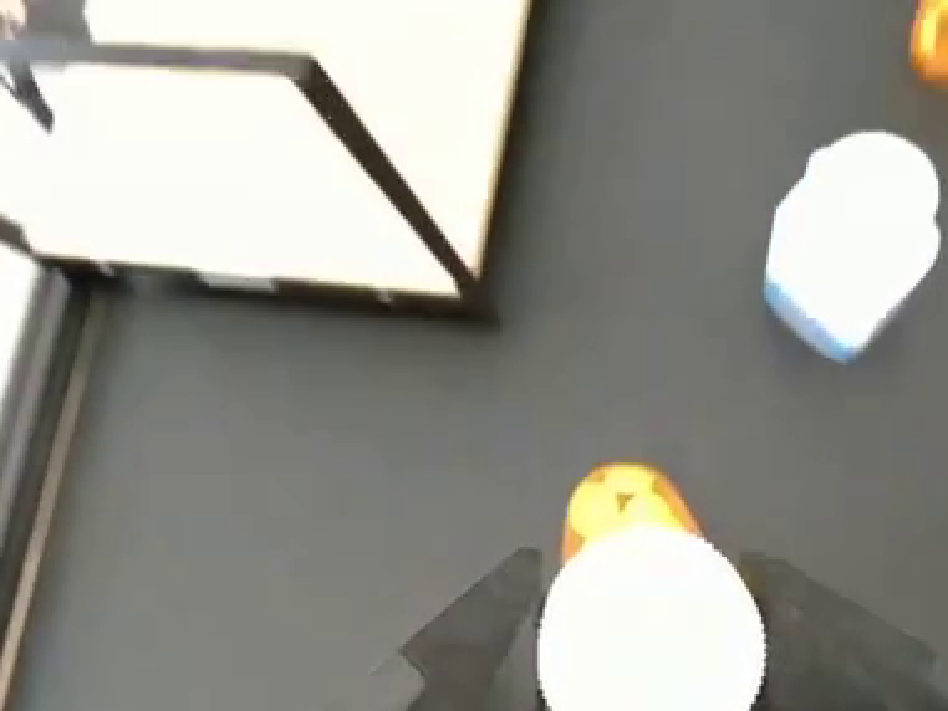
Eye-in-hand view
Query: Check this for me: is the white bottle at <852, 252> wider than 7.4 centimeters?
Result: No
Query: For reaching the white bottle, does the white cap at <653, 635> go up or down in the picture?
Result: Up
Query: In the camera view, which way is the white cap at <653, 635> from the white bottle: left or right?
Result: Left
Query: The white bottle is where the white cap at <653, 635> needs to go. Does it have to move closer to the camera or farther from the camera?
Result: Farther
